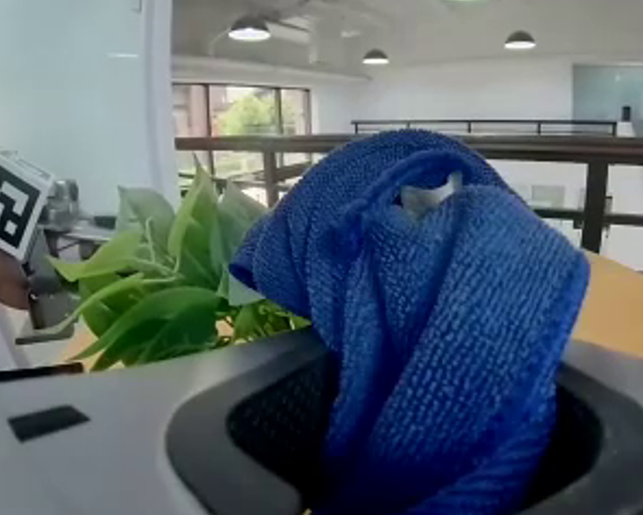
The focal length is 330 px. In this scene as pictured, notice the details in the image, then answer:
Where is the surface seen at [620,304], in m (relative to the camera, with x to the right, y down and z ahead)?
(0.479, 0.114, 0.419)

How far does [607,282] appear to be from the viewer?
480mm

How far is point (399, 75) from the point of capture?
6003 mm

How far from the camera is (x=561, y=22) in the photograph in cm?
372.5

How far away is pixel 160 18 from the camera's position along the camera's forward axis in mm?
1502

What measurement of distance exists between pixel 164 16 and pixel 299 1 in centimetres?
382.8

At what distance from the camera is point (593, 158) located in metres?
0.645

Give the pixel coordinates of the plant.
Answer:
(166, 265)

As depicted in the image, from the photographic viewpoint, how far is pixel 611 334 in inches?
14.81

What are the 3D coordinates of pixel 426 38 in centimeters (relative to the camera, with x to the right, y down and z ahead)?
(188.9, -426.5, 525.3)

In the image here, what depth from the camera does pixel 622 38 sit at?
10.601 ft

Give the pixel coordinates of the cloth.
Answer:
(428, 319)

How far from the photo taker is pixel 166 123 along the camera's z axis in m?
1.761

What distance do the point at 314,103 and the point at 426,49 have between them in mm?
2818

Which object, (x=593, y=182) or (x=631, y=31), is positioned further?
(x=631, y=31)

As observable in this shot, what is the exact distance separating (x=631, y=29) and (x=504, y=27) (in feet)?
7.983

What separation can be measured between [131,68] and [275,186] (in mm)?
1022
